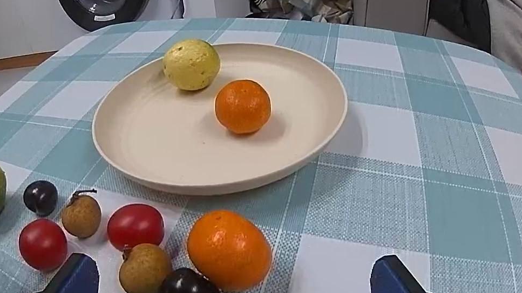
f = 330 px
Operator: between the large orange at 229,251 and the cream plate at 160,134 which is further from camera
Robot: The cream plate, I'd say.
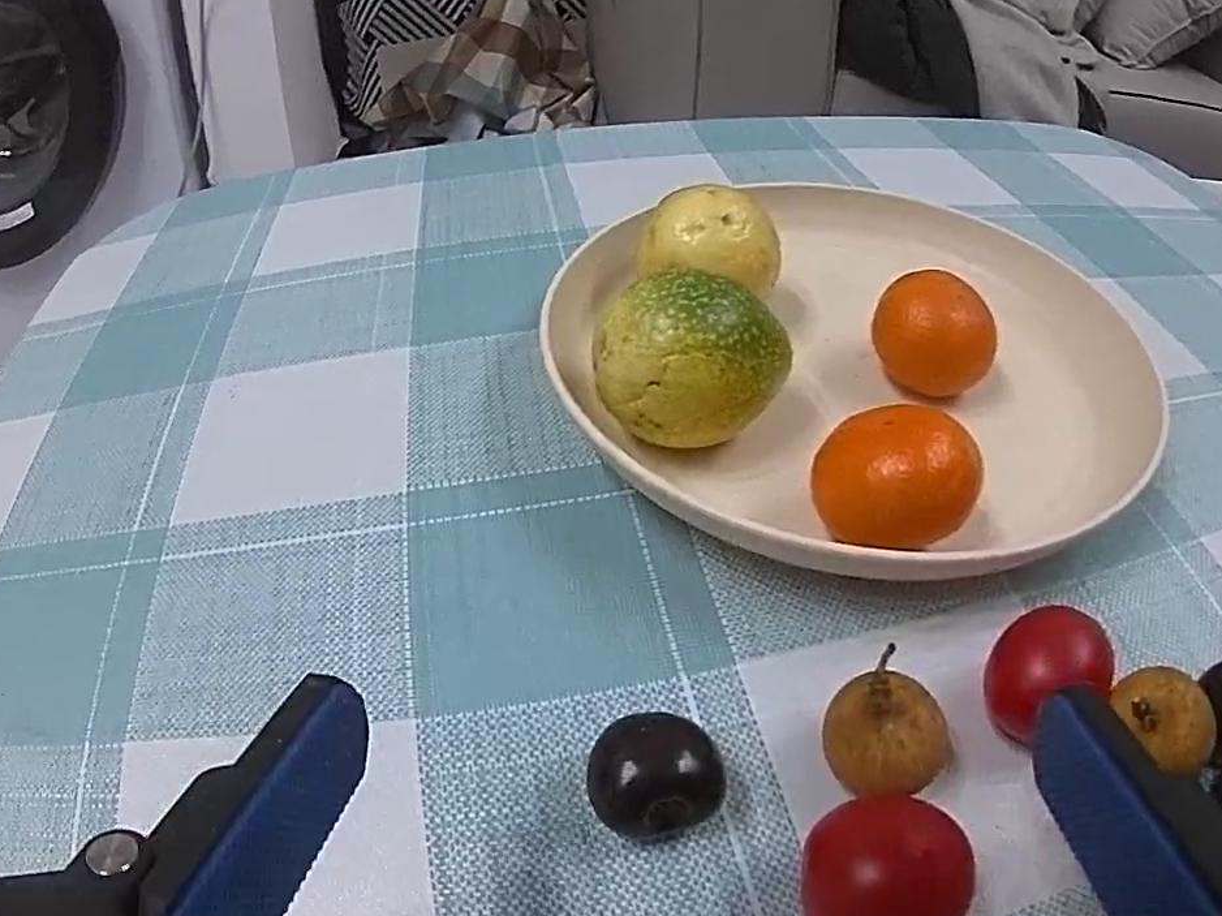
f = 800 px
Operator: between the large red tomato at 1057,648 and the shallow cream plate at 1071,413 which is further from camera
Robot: The shallow cream plate, I'd say.
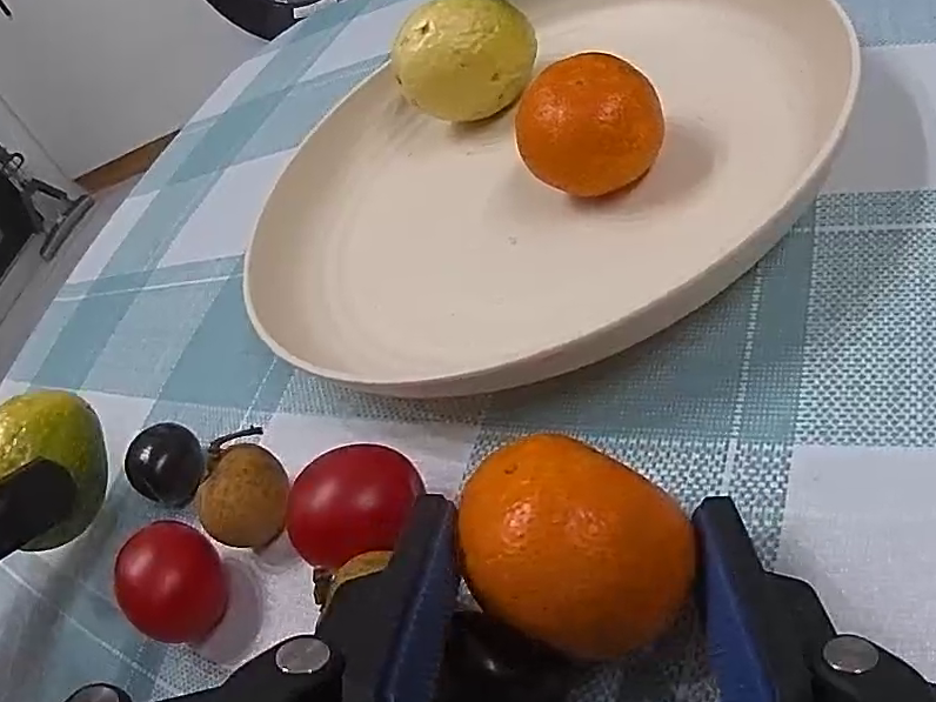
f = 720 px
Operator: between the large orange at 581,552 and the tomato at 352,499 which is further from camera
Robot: The tomato, I'd say.
